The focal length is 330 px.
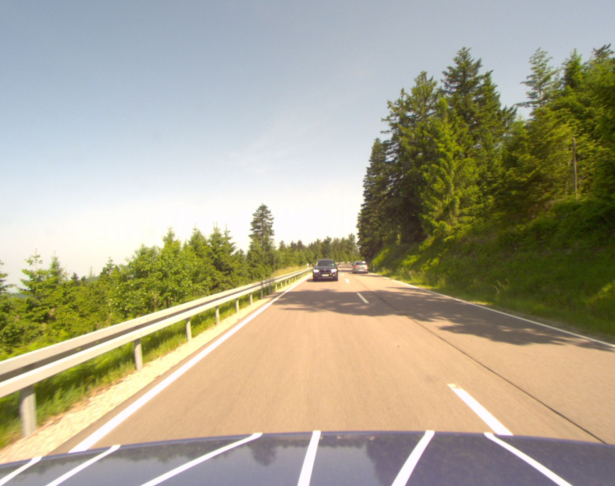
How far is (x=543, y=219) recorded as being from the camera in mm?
17791

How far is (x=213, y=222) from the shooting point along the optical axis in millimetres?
44249

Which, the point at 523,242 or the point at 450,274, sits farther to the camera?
the point at 450,274

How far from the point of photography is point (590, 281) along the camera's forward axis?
10.3m

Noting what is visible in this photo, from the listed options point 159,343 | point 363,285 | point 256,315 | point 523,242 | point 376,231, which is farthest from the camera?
point 376,231

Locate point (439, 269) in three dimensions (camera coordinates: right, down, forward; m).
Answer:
(9.66, 2.01, 24.21)

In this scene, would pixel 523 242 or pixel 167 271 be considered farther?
pixel 167 271

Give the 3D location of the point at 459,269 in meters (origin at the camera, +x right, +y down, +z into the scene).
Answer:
(9.67, 1.74, 20.92)

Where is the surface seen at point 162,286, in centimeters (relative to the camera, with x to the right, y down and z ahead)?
(-1123, 342, 2606)

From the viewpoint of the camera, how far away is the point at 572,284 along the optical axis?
10.8 m

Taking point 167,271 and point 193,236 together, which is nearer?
point 167,271

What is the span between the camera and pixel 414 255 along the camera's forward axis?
37067 millimetres

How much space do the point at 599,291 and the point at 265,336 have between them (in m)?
9.86

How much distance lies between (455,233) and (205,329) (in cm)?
2298

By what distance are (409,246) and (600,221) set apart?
29816mm

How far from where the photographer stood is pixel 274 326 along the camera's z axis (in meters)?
8.68

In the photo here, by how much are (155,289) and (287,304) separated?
1705cm

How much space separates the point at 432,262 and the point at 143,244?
24.0 meters

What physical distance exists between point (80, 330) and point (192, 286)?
9.62 metres

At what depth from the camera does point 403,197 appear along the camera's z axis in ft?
126

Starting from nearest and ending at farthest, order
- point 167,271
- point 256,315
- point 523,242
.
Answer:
1. point 256,315
2. point 523,242
3. point 167,271

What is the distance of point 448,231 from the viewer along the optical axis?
26322mm

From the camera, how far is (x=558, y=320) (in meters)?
8.69
